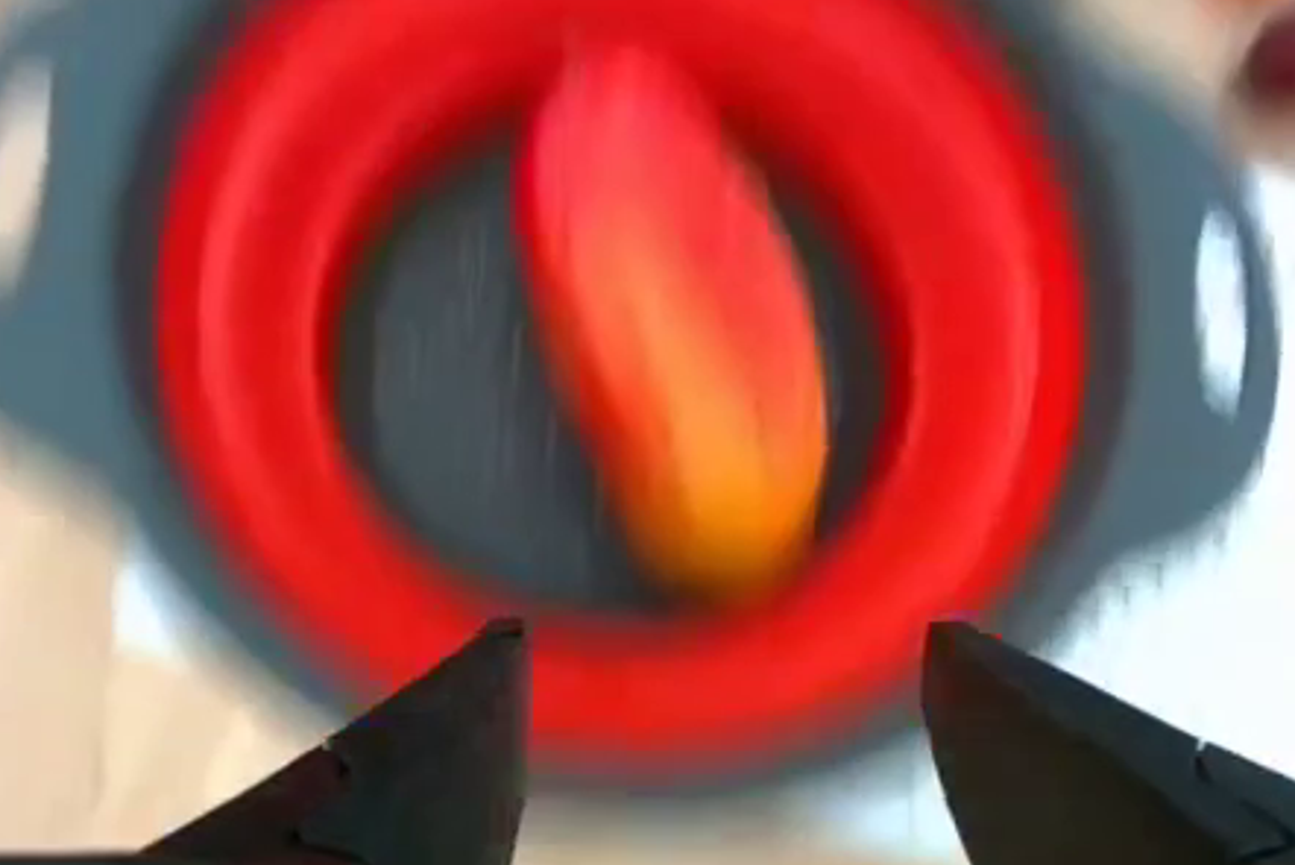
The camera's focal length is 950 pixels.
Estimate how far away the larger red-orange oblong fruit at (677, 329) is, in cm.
21.0
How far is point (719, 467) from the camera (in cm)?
19.6
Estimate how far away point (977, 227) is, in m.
0.208
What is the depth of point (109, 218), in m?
0.156
